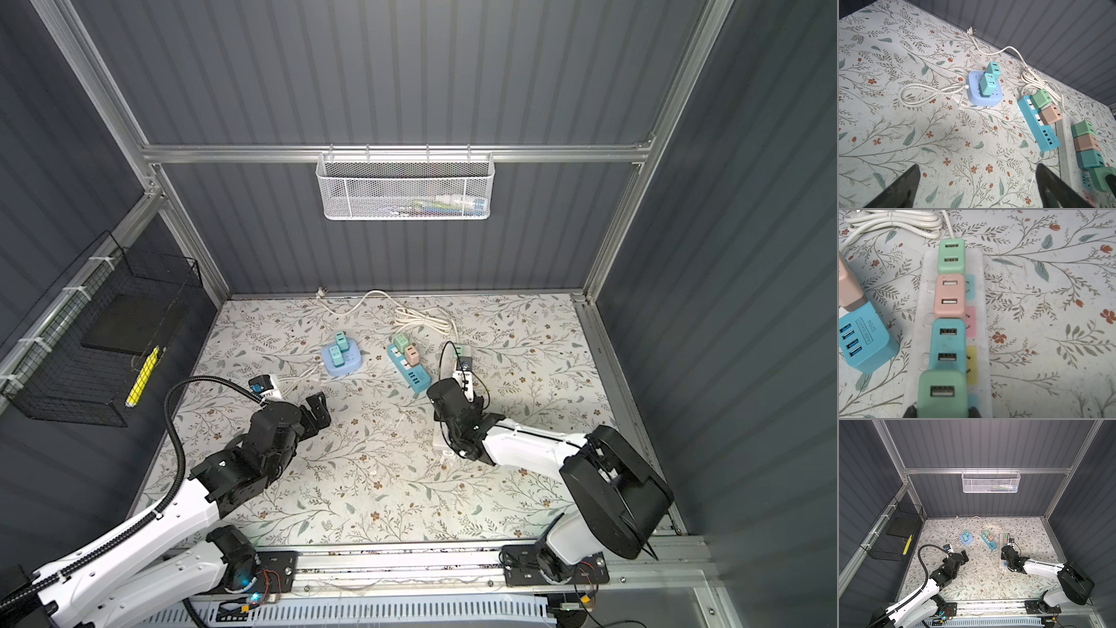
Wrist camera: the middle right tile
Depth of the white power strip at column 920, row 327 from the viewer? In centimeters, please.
I'd say 17.4 cm.
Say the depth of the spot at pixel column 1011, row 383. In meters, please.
Depth: 0.187 m.
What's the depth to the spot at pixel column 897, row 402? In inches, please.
About 6.5 in from the camera.
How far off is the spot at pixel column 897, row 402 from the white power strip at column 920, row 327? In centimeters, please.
7.7 cm or so.
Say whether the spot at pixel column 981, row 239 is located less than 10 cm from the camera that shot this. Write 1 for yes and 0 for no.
0
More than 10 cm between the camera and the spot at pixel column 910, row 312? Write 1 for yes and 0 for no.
1
